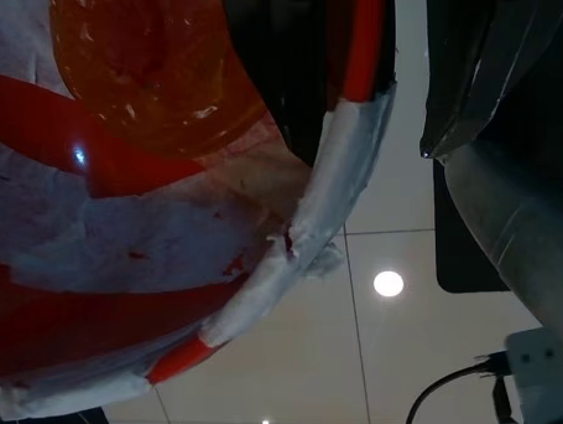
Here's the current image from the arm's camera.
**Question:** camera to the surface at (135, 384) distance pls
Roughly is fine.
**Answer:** That's 9 centimeters.

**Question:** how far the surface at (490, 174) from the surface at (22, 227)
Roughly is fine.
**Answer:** Close to 32 centimeters.

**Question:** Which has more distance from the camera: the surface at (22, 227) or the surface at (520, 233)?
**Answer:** the surface at (520, 233)

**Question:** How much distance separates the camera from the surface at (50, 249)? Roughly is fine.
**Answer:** I'd say 14 centimeters.

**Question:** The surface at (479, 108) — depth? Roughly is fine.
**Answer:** Estimated at 8 centimeters.

